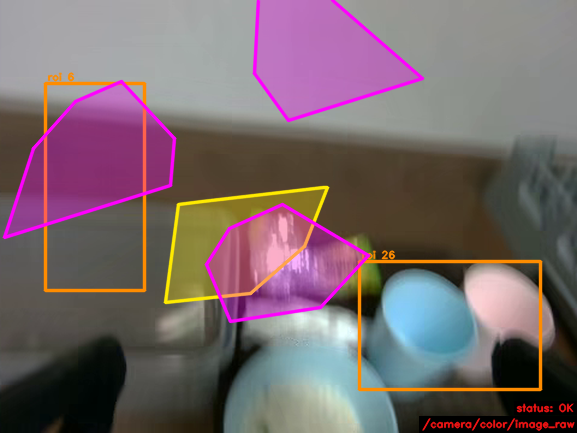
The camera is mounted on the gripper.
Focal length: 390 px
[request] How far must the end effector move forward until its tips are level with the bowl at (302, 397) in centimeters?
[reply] It's 14.3 cm.
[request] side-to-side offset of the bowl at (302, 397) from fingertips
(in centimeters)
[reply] About 0.7 cm to the left, I think.
